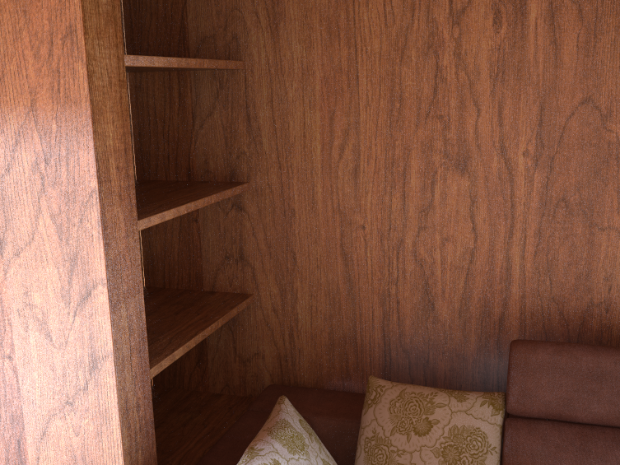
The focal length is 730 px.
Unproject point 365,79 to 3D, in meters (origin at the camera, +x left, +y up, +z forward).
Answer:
(-0.17, 0.46, 2.20)

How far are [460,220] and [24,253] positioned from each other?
4.02 feet

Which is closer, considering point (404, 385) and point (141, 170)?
point (404, 385)

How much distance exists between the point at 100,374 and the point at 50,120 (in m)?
0.58

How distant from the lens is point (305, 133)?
7.51 ft

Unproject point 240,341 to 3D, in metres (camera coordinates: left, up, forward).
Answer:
(0.24, -0.38, 2.51)

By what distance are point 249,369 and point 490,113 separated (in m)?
1.17

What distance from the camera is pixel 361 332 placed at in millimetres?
2363

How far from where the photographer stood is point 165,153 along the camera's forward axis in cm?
245

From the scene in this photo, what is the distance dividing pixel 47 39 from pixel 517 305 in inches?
58.2

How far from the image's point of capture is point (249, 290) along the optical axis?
8.06 ft

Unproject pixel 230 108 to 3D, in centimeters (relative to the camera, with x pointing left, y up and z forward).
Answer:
(25, 40, 235)

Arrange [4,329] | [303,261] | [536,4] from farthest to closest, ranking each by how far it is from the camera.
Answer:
[303,261] > [536,4] > [4,329]

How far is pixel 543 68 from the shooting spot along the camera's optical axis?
2.04 m

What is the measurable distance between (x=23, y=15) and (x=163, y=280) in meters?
1.18

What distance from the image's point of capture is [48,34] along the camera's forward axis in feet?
5.05

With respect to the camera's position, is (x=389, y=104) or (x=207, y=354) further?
(x=207, y=354)

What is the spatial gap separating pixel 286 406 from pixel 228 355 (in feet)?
1.94

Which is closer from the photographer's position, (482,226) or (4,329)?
(4,329)

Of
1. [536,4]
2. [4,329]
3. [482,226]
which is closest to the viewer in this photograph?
[4,329]

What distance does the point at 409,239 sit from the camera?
2254 mm

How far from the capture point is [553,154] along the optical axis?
2.08m

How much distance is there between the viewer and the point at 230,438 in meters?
2.09
